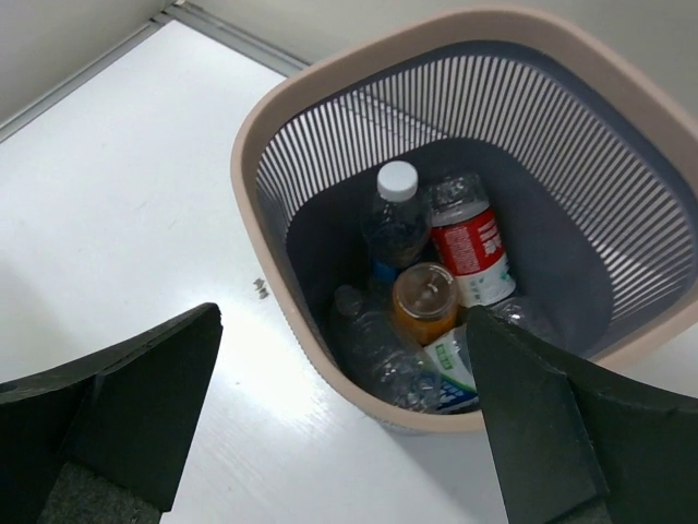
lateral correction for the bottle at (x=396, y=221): right 3.7 cm
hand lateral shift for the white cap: right 3.6 cm
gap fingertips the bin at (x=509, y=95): 26.6 cm
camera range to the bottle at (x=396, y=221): 37.5 cm
